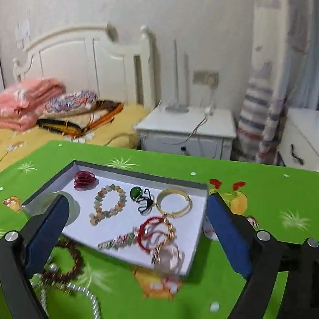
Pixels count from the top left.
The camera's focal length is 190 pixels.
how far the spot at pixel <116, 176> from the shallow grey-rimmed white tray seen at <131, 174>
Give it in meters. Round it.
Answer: 0.03m
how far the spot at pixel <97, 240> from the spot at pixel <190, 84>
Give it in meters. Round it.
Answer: 1.16m
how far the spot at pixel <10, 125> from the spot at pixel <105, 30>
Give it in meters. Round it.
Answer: 1.00m
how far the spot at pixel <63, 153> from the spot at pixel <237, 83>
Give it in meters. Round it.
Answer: 1.10m
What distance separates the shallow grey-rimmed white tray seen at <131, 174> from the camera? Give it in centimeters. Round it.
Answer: 36cm
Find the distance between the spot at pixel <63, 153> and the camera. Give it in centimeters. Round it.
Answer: 48cm
